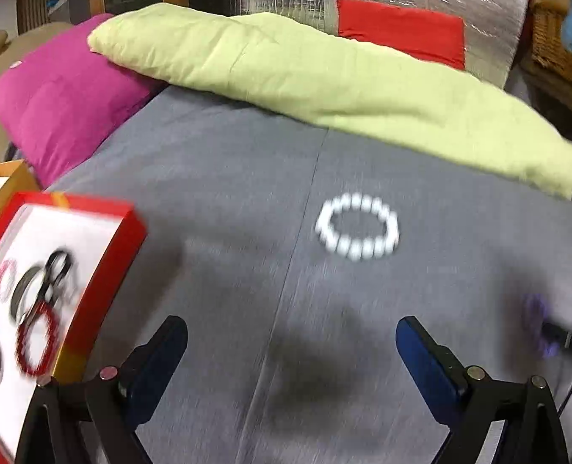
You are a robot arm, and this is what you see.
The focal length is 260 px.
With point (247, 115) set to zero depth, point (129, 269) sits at -15.2 cm.
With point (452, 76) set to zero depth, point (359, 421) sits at -18.3 cm.
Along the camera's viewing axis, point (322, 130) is 31.0 cm out.
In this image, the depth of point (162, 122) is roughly 32.2 cm.
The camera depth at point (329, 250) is 19.0 cm.
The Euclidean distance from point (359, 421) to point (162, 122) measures 40.3 cm.
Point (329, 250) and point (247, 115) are 23.3 cm apart.
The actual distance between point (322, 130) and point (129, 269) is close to 26.6 cm.
